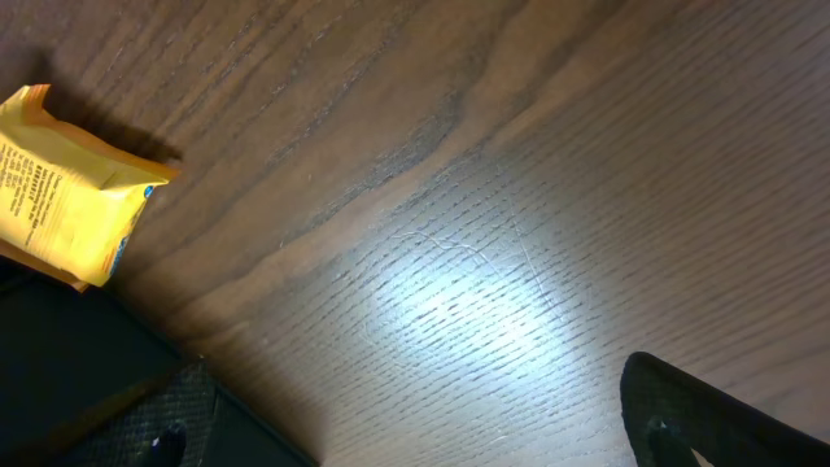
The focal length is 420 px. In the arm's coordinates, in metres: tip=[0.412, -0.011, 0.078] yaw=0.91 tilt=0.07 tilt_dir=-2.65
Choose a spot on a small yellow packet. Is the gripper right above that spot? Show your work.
Small yellow packet: at (75, 186)
Spot straight below the gripper: (425, 231)
Gap right in the picture ≈ -0.126 m
Gap up in the picture ≈ 0.025 m
Picture right, in the arm's axes = (cos(yaw), sin(yaw)) = (cos(0.91), sin(0.91)) = (0.614, 0.790)
Picture up, in the arm's axes = (-sin(yaw), cos(yaw)) = (-0.790, 0.614)
Move = gap right * picture right + gap up * picture up = -0.126 * (0.614, 0.790) + 0.025 * (-0.790, 0.614) = (-0.097, -0.084) m
Target = tip + move = (0.412, -0.011) + (-0.097, -0.084) = (0.315, -0.095) m
Distance to move = sqrt((-0.097)^2 + (-0.084)^2) = 0.128 m
Lined up (within 0.02 m)? 0.128 >= 0.02, so no
